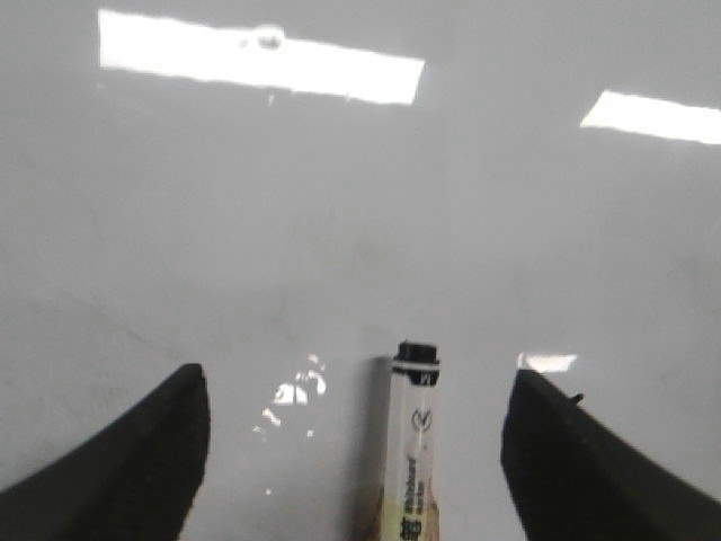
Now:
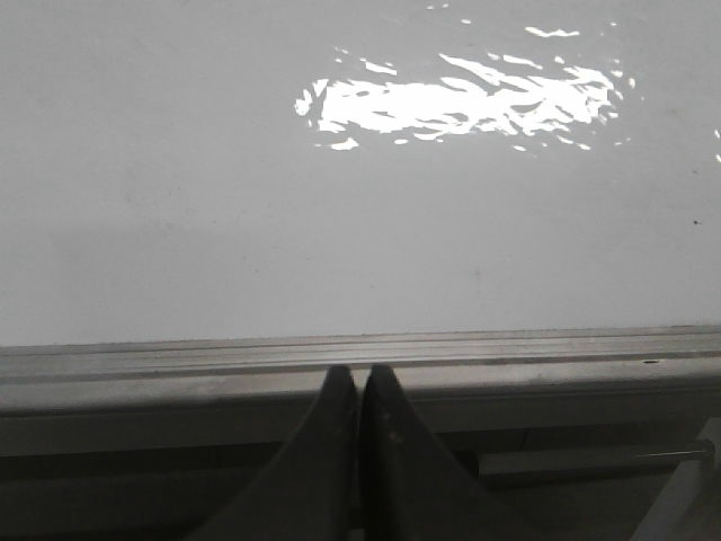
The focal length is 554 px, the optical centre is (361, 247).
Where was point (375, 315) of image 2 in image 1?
out of view
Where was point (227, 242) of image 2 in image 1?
out of view
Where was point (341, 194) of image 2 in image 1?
out of view
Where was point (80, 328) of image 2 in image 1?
out of view
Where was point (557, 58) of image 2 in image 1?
out of view
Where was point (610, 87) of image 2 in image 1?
out of view
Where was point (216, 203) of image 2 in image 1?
out of view
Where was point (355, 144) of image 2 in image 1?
out of view
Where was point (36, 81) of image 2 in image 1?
out of view
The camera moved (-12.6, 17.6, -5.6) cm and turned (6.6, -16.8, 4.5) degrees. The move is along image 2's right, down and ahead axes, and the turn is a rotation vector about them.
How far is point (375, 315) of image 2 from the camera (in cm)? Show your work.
In image 1: out of view, so can't triangulate
Depth ≈ 18.8 cm
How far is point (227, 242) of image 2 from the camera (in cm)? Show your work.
In image 1: out of view, so can't triangulate
Depth ≈ 18.8 cm
